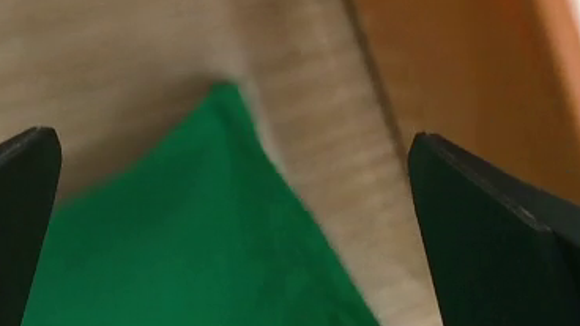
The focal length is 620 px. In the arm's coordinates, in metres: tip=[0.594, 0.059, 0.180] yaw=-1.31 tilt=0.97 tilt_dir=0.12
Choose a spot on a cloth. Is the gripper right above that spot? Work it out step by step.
Cloth: pixel (197, 320)
Where the gripper would land: (172, 135)
Error right in the picture ≈ 0.014 m
Error up in the picture ≈ -0.089 m
Picture right, in the arm's axes = (cos(yaw), sin(yaw)) = (cos(-1.31), sin(-1.31)) = (0.258, -0.966)
Picture up, in the arm's axes = (-sin(yaw), cos(yaw)) = (0.966, 0.258)
Move = error right × picture right + error up × picture up = 0.014 × (0.258, -0.966) + (-0.089) × (0.966, 0.258) = (-0.082, -0.036) m
New position = tip + move = (0.594, 0.059) + (-0.082, -0.036) = (0.512, 0.023) m
Length of the move = √((-0.082)² + (-0.036)²) = 0.090 m
Lined up (within 0.02 m)? 0.090 ≥ 0.02, so no
